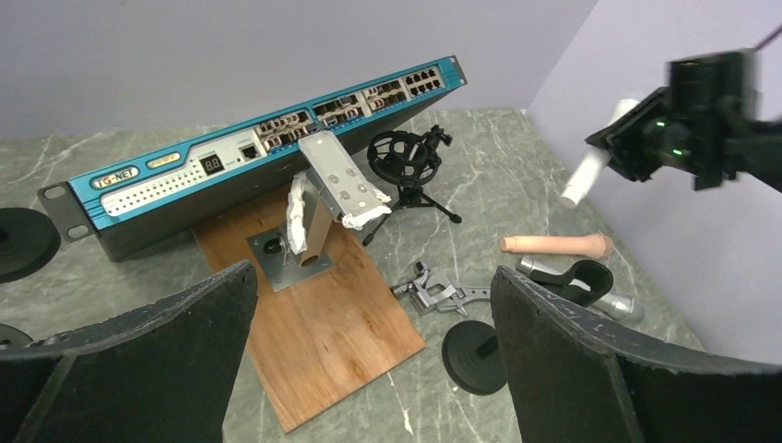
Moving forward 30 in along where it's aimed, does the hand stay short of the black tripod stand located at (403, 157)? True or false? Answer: False.
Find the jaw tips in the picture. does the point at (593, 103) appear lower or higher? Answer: Higher.
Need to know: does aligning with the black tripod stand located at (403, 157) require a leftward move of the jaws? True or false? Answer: False.
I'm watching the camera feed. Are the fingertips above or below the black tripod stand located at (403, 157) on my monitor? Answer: Below.
